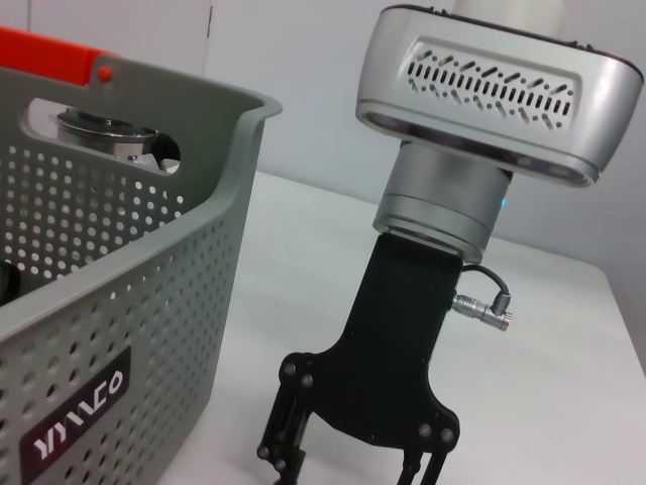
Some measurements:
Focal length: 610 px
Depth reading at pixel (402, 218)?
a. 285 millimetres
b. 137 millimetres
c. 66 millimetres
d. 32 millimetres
a
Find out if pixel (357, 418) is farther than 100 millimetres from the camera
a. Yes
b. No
a
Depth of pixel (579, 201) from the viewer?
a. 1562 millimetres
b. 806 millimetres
b
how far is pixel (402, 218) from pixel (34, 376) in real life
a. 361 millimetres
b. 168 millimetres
b
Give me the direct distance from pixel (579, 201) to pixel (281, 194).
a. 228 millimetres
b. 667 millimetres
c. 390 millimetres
c
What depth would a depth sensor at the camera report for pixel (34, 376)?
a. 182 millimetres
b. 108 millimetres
a
